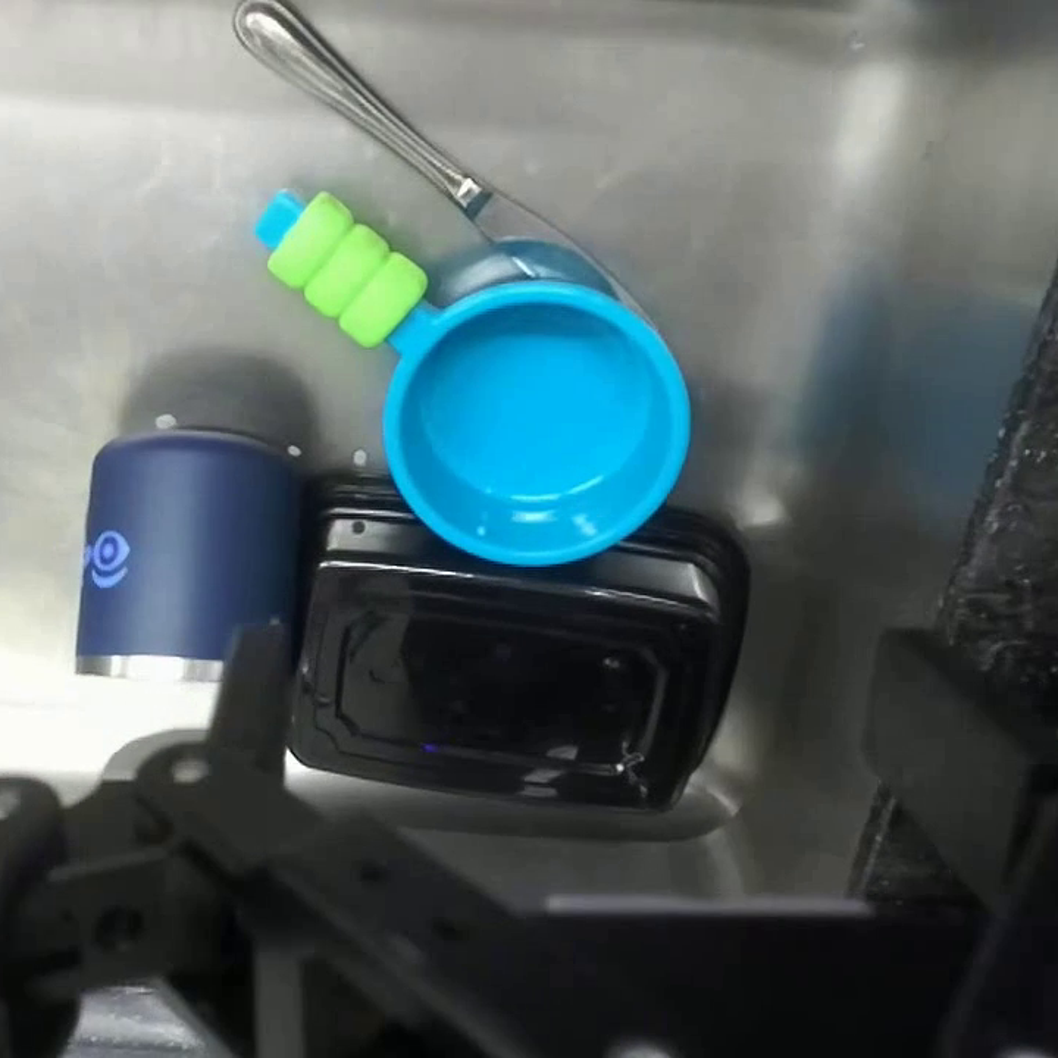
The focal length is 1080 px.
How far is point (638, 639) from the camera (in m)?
0.452
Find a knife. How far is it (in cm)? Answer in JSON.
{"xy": [354, 102], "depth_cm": 40.6}
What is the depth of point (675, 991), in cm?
8.2
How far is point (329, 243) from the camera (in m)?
0.396
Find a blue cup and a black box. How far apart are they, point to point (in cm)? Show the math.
Blue cup: pixel (190, 553), depth ≈ 41.4 cm
Black box: pixel (523, 678), depth ≈ 46.3 cm
Difference across the image ≈ 14.5 cm
Depth difference = 46.3 - 41.4 = 4.9 cm
Straight-line distance = √(difference across the image² + depth difference²) = √(14.5² + 4.9²) = 15.3 cm
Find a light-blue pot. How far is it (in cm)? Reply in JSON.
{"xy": [535, 420], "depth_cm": 46.8}
